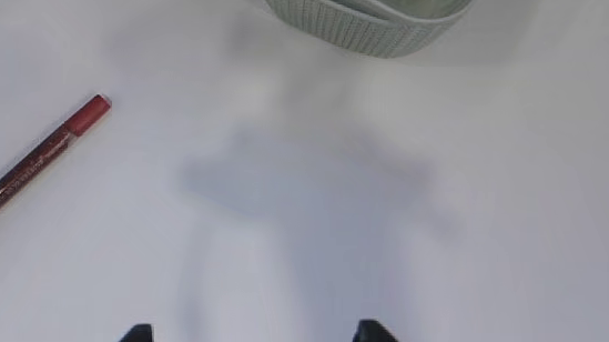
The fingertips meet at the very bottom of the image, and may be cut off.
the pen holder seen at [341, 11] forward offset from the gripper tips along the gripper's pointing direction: 10.0 inches.
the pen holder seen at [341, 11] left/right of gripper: Right.
